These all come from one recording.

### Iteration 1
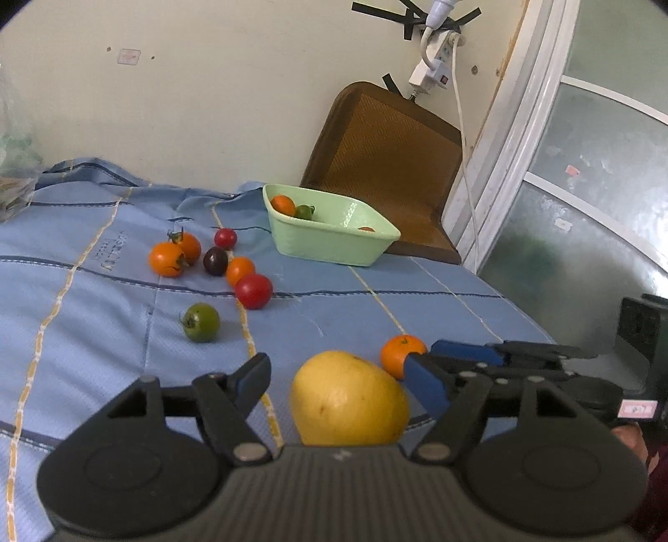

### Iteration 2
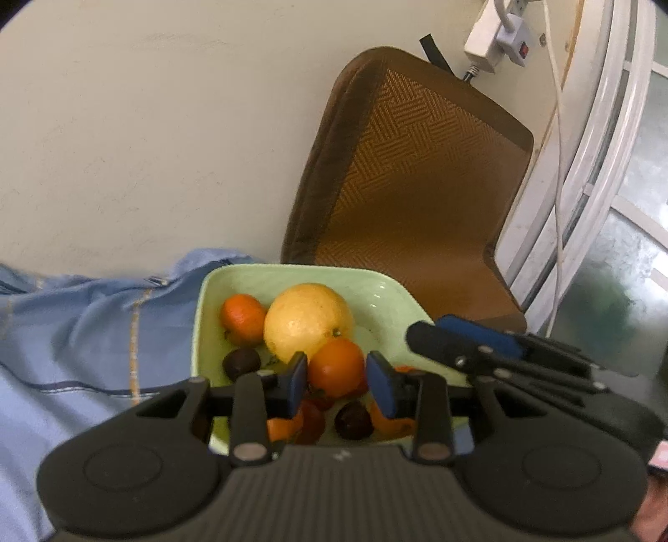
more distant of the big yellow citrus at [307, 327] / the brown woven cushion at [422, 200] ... The brown woven cushion.
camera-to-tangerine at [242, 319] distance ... 8 in.
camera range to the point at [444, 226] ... 15 in.
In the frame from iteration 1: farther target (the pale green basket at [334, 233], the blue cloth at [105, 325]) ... The pale green basket.
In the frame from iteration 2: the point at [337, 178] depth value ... 11 in.
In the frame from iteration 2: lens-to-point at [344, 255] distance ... 13 in.
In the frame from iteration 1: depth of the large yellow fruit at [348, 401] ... 5 in.
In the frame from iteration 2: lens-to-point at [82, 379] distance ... 6 in.
